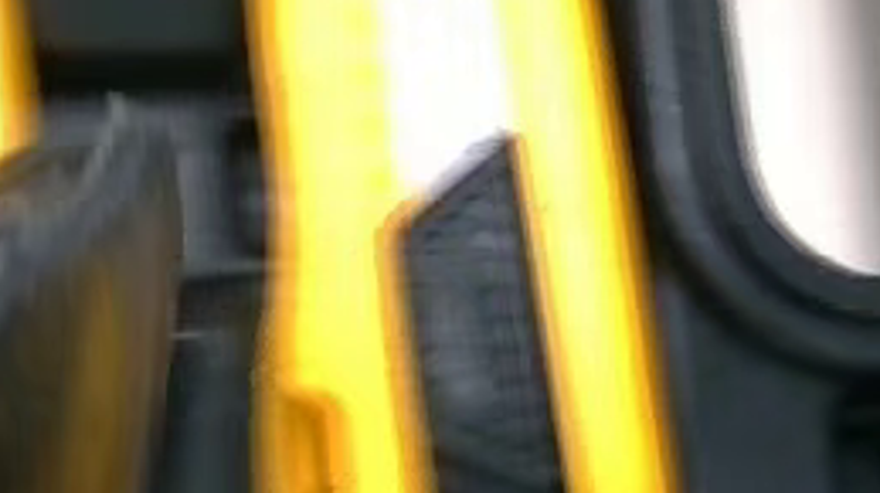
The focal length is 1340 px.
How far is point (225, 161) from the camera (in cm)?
13.2
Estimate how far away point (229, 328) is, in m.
0.127
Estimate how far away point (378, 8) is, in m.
0.137
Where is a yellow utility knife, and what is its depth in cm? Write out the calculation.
Pixel: (460, 399)
Edge pixels: (261, 97), (614, 87)
Span in the image = sqrt((614 - 261)^2 + (97 - 87)^2) = 353 px
True span: about 3.7 cm
Distance from the camera = focal length * true span / span in the image = 1340 * 3.7 / 353 = 14.0 cm
